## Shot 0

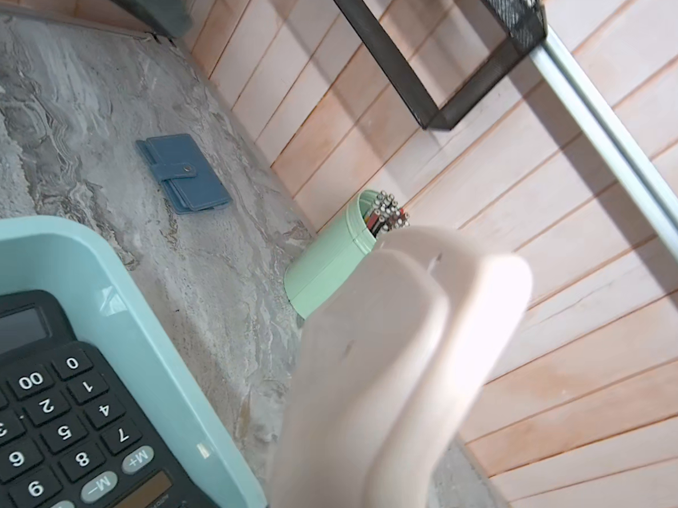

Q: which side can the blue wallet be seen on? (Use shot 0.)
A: left
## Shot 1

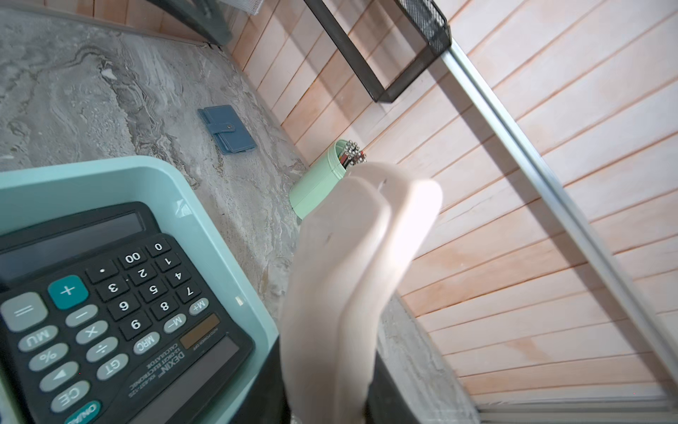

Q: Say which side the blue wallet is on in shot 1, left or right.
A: left
